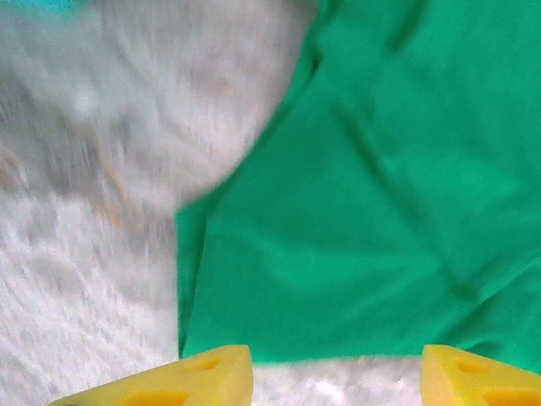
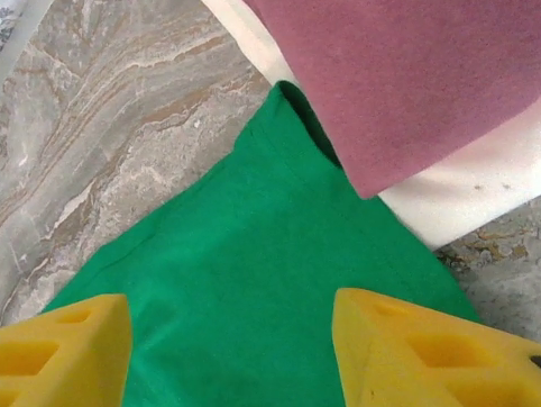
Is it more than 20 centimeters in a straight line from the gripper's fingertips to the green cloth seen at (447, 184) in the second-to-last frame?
no
